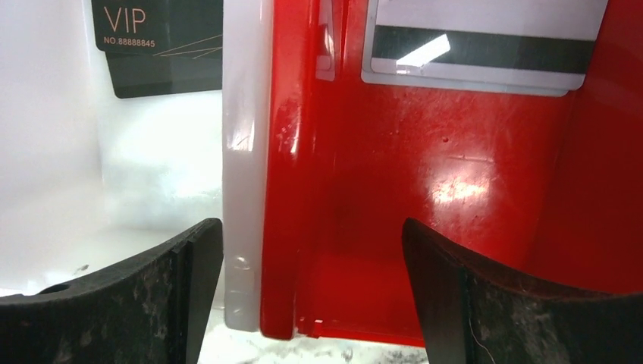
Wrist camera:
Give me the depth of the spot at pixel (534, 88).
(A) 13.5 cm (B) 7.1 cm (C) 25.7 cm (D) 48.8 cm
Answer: (A)
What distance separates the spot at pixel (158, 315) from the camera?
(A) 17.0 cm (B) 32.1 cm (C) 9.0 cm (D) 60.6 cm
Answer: (C)
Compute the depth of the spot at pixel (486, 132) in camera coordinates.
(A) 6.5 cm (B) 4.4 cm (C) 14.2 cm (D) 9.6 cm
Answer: (C)
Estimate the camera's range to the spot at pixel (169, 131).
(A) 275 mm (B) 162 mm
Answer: (B)
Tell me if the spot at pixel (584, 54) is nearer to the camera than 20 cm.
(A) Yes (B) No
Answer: (A)
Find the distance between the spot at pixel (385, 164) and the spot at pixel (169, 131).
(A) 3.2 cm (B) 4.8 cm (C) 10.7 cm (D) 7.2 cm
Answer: (C)
